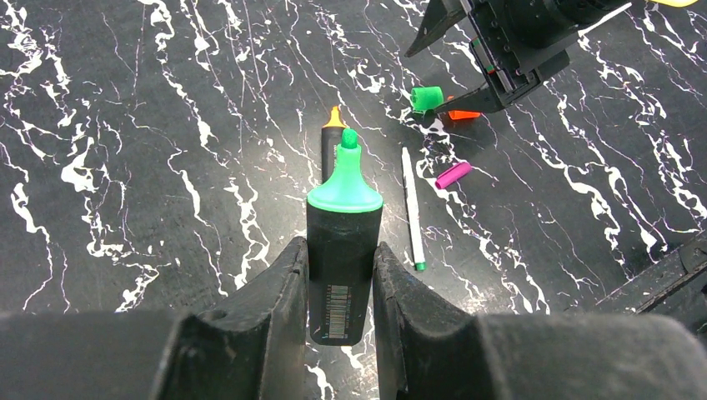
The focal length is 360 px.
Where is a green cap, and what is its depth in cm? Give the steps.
Location: (425, 96)
Edge pixels: (411, 100), (443, 98)
Span in pixels = √((443 − 411)² + (100 − 98)²) = 32 px
Physical span ≈ 3.5 cm
Distance from the camera = focal length × physical span ÷ span in pixels = 360 × 3.5 ÷ 32 = 39.4 cm
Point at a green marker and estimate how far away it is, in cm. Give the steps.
Location: (344, 204)
Edge pixels: (307, 237), (378, 237)
Span in pixels = 378 − 307 = 71 px
Physical span ≈ 2.6 cm
Distance from the camera = focal length × physical span ÷ span in pixels = 360 × 2.6 ÷ 71 = 13.2 cm
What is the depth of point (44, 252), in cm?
32.4
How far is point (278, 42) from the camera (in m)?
0.411
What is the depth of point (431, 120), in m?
0.401
